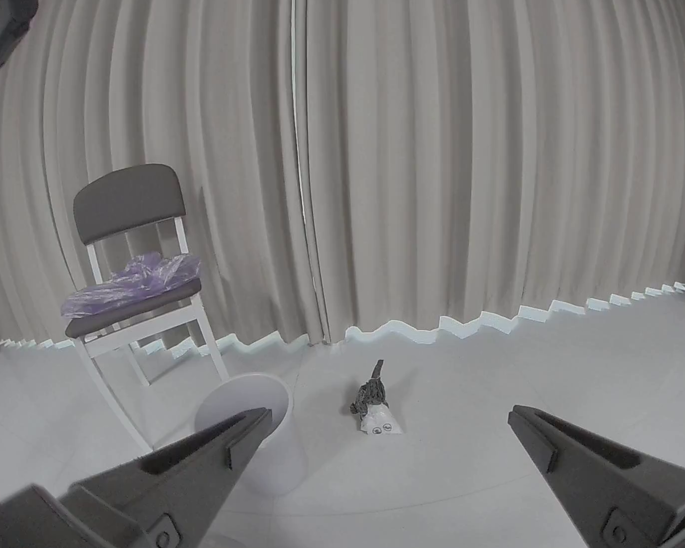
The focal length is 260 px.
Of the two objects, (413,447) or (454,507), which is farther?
(413,447)

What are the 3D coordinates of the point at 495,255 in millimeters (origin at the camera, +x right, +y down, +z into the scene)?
(632, -81, 956)

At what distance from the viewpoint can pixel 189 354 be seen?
112.0 cm

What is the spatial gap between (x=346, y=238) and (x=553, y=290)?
3.274 feet

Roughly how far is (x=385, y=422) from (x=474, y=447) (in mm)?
247

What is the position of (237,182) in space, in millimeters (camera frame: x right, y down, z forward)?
(-394, -335, 916)

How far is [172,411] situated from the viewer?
30.80 inches

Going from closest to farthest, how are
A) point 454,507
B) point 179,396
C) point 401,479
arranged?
point 454,507 → point 401,479 → point 179,396

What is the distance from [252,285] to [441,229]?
0.785 metres

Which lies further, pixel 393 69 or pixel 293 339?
pixel 293 339

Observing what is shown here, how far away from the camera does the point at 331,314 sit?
1001 mm

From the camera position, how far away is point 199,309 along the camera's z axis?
663 mm

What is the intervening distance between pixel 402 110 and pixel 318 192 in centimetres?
41.5

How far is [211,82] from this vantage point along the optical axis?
0.789 metres

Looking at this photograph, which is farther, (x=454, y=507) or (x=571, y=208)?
(x=571, y=208)

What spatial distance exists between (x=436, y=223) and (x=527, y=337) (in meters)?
0.635

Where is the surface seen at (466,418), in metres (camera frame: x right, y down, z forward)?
(0.343, 0.418, 0.620)

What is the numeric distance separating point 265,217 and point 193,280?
14.22 inches

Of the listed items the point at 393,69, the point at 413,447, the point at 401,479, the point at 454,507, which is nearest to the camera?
the point at 454,507

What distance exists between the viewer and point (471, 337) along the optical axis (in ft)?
3.231

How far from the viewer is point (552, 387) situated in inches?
24.68

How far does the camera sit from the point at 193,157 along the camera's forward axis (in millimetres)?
935

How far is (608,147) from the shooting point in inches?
27.58
